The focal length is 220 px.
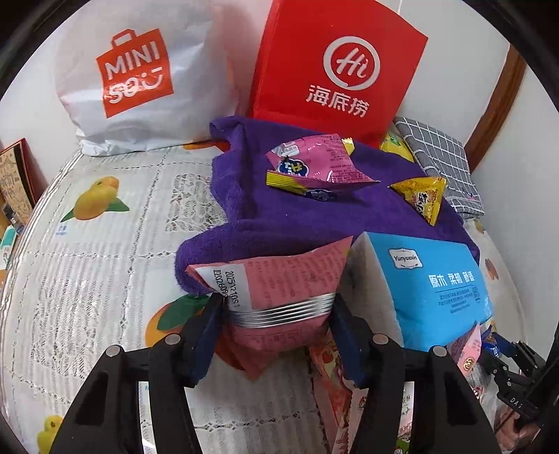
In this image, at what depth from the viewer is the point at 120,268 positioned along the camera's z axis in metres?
0.13

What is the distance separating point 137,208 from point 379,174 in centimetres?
33.7

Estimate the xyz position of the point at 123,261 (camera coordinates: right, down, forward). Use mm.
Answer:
(-118, 14, 135)

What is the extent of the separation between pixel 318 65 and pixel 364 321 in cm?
28.7

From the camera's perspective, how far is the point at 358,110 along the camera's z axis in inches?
10.19

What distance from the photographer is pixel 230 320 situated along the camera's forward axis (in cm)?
10.6

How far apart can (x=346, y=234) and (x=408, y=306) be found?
0.11 meters

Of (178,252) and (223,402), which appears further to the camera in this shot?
(178,252)

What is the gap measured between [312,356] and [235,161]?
6.44 inches

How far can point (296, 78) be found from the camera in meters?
0.22

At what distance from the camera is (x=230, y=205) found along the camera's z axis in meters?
0.15

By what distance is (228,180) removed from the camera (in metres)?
0.16

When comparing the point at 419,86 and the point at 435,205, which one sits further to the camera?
the point at 419,86

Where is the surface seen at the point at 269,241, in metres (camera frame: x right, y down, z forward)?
(-0.004, -0.001, 0.132)

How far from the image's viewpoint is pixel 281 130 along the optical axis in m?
0.27

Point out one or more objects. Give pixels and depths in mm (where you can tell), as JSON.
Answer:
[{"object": "purple towel", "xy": [314, 213], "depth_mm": 210}, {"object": "pink snack packet", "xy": [279, 290], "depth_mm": 98}, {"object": "pink-and-yellow packet", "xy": [314, 168], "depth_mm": 188}, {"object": "yellow triangular packet", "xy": [424, 197], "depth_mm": 252}, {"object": "white Miniso bag", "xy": [139, 80]}, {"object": "red Haidilao bag", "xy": [335, 70], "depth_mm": 207}]

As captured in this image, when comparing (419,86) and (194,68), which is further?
(419,86)

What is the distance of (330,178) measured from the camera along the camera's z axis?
186 mm
